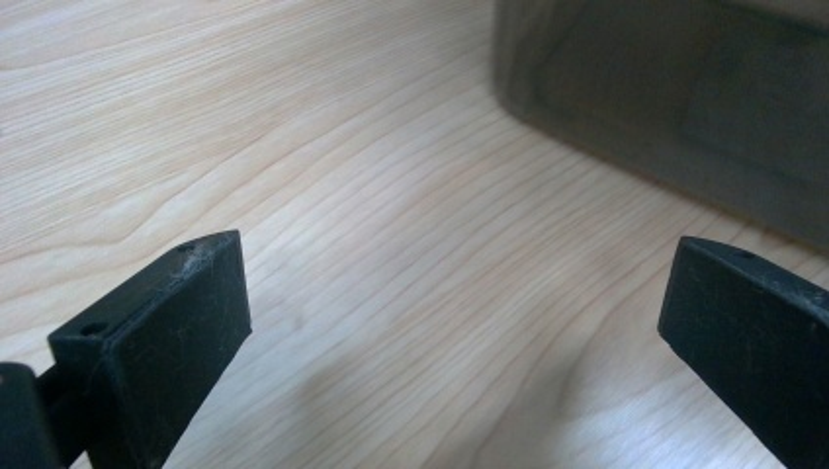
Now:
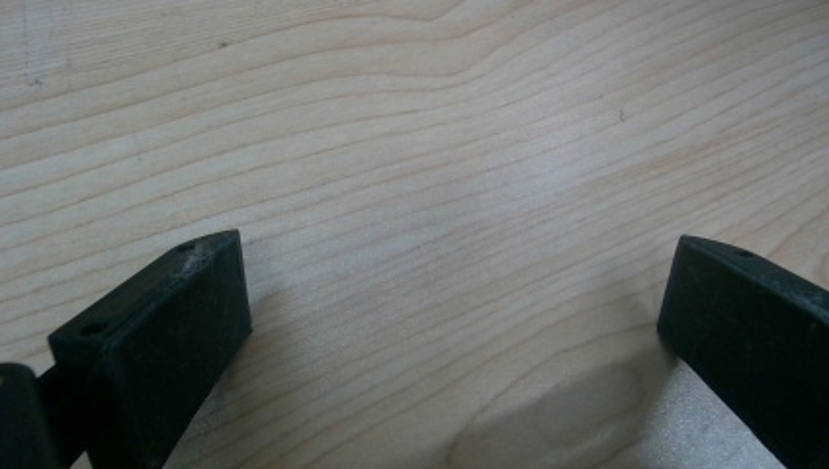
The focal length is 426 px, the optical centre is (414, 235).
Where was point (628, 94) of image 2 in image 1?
[311, 291]
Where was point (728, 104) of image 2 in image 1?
[407, 282]
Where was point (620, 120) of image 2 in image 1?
[299, 324]
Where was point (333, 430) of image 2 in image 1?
out of view
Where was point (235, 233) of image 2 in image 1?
on the gripper
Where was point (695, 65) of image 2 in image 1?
[380, 241]
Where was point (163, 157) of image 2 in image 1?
out of view
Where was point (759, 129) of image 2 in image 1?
[434, 306]
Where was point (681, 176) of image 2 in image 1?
[352, 381]
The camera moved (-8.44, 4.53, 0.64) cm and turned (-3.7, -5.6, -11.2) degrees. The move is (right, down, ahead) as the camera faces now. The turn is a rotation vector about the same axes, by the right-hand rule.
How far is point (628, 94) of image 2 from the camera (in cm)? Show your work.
In image 1: (311, 291)
Lens distortion: small
Without the rotation = (311, 291) rotated by (3.7, 5.6, 11.2) degrees = (348, 246)
Disparity in x = 348 - 628 = -280 px
Pixels from centre = 348 - 414 = -66 px
Depth = (focal length * move right - pixels from centre * move ahead) / disparity = (426 * (-8.44) - (-66) * 0.64) / (-280) = (-3595.44 - (-42.24)) / (-280) = -3553.2 / (-280) = 12.7 cm
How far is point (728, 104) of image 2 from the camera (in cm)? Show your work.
In image 1: (407, 282)
Lens distortion: small
Without the rotation = (407, 282) rotated by (3.7, 5.6, 11.2) degrees = (442, 256)
Disparity in x = 442 - 728 = -286 px
Pixels from centre = 442 - 414 = 28 px
Depth = (focal length * move right - pixels from centre * move ahead) / disparity = (426 * (-8.44) - 28 * 0.64) / (-286) = (-3595.44 - 17.92) / (-286) = -3613.36 / (-286) = 12.6 cm
